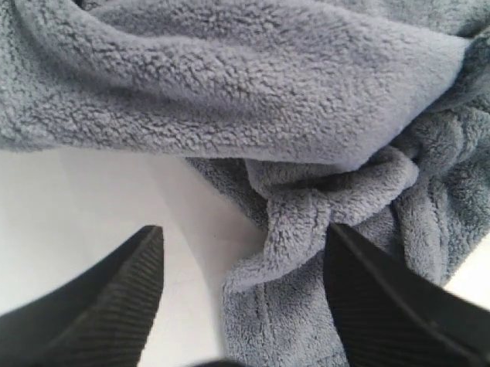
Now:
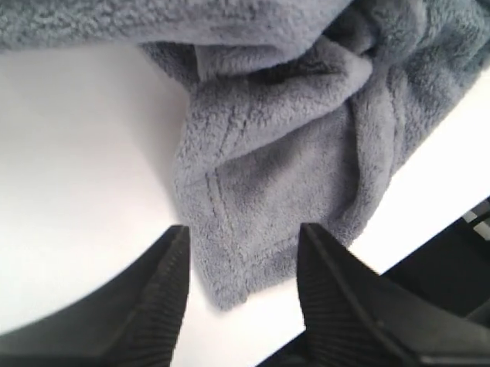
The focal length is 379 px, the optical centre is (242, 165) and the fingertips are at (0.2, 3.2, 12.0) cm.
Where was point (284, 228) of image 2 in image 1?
[328, 342]
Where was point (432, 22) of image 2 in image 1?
[469, 138]
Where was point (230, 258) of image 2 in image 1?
out of view
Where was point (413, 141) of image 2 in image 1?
[456, 254]
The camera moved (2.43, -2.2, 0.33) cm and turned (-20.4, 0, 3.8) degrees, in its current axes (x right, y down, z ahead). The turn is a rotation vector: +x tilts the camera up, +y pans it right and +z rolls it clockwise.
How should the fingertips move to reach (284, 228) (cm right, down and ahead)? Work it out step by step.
In image 1: (328, 342)
Lens distortion: small
Without the rotation = (328, 342) rotated by (20.4, 0, -3.8) degrees = (327, 190)
Disparity in x = 327 - 284 = 43 px
Pixels from centre = 327 - 242 = 85 px
Depth = (focal length · move right - pixels from centre · move ahead) / disparity = (379 · 2.43 - 85 · 0.33) / 43 = (920.97 - 28.05) / 43 = 892.92 / 43 = 20.8 cm
Right of the camera = (x - centre x) · depth / focal length = (284 - 242) · 20.8 / 379 = 2.3 cm
Down from the camera = (y - centre y) · depth / focal length = (228 - 165) · 20.8 / 379 = 3.5 cm
Offset = (right, down, depth) - fingertips = (2.3, 3.5, 20.8) - (0.2, 3.2, 12.0) = (2.1, 0.3, 8.8) cm
Between the fingers? no
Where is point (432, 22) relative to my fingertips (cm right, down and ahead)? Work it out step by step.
In image 1: (469, 138)
Lens distortion: small
Without the rotation = (469, 138) rotated by (20.4, 0, -3.8) degrees = (485, -25)
Disparity in x = 485 - 432 = 53 px
Pixels from centre = 485 - 242 = 243 px
Depth = (focal length · move right - pixels from centre · move ahead) / disparity = (379 · 2.43 - 243 · 0.33) / 53 = (920.97 - 80.19) / 53 = 840.78 / 53 = 15.9 cm
Right of the camera = (x - centre x) · depth / focal length = (432 - 242) · 15.9 / 379 = 8.0 cm
Down from the camera = (y - centre y) · depth / focal length = (22 - 165) · 15.9 / 379 = -6.0 cm
Offset = (right, down, depth) - fingertips = (8.0, -6.0, 15.9) - (0.2, 3.2, 12.0) = (7.8, -9.2, 3.9) cm
Between the fingers? no
